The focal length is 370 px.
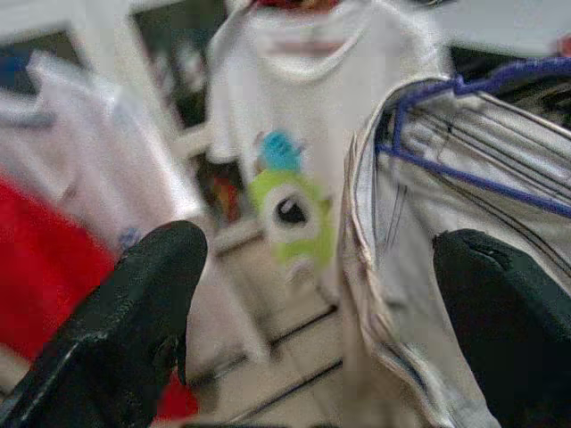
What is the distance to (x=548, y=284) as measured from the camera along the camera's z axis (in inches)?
2.71

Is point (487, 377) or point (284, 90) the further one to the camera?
point (284, 90)

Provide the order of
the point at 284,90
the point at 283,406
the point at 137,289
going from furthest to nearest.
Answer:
the point at 283,406, the point at 284,90, the point at 137,289

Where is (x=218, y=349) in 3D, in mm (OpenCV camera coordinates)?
(-174, 325, 876)

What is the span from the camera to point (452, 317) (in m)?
0.094

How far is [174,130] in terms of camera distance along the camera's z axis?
951 mm

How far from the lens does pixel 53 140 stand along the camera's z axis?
0.422m

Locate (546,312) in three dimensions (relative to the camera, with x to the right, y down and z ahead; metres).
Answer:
(0.045, 0.017, 0.063)

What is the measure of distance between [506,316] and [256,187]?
697 mm

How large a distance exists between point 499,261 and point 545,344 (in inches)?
0.74

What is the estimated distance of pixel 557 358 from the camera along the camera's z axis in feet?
0.200

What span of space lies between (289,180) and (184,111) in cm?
42.0

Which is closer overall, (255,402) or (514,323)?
(514,323)

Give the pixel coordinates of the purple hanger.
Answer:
(471,177)

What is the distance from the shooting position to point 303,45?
1.682 ft

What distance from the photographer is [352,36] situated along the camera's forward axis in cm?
47.4

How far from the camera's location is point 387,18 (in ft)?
1.450

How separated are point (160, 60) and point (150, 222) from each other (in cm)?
54.4
